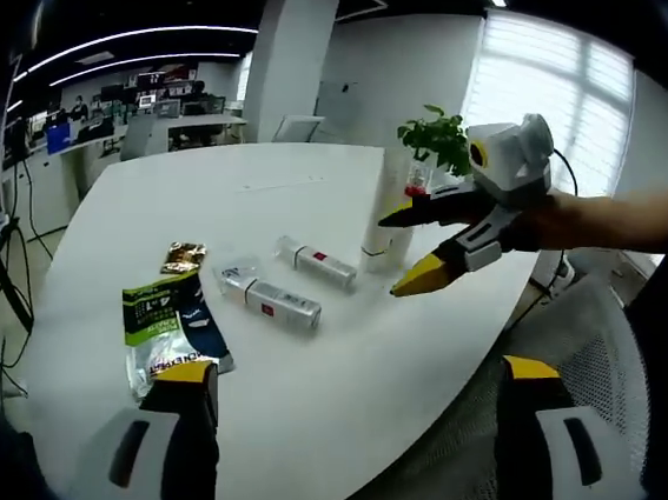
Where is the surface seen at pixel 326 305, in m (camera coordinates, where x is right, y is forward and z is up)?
(-0.009, 0.306, -0.069)

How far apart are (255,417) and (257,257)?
0.780 feet

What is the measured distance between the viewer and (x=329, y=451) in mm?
157

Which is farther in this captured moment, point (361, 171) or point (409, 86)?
point (409, 86)

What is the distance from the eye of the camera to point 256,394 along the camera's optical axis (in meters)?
0.193

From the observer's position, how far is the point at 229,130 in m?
2.825

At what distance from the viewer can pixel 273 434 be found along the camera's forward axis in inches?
6.41

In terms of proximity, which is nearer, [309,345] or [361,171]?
[309,345]

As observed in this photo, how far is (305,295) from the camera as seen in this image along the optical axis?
0.314 m

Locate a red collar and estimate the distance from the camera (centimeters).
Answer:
(416, 187), 33.9 centimeters

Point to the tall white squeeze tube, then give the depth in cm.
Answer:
[377,241], 34.8 cm

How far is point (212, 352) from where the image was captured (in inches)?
8.47

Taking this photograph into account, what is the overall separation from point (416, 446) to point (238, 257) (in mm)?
335

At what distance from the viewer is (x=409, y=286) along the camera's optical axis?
0.611 ft

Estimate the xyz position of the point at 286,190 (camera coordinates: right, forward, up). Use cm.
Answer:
(-12.1, 61.3, 15.2)

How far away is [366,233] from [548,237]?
236mm

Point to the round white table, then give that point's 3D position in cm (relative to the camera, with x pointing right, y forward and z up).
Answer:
(323, 392), at (-1.2, 20.7, -13.4)

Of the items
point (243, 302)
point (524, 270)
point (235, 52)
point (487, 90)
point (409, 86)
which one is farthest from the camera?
point (235, 52)

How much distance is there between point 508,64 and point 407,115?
140.6cm

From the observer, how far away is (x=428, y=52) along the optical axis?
6.799ft
